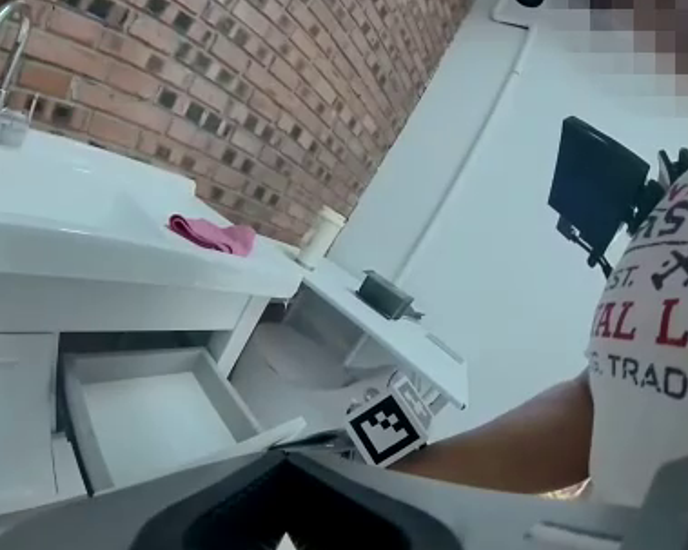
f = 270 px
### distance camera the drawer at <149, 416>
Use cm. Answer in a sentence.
From where the picture was taken, the drawer at <149, 416> is about 33.7cm away.

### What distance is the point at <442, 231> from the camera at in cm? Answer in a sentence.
The camera sees the point at <442, 231> at a depth of 137.9cm.

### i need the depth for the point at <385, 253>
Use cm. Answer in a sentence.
The point at <385, 253> appears at a camera distance of 148.5cm.

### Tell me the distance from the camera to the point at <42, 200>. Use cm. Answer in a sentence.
The estimated depth of the point at <42, 200> from the camera is 24.3cm.

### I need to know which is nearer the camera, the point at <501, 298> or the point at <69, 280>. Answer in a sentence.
Of the point at <501, 298> and the point at <69, 280>, nearest the camera position is the point at <69, 280>.

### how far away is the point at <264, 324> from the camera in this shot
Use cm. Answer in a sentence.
From where the picture was taken, the point at <264, 324> is about 113.9cm away.

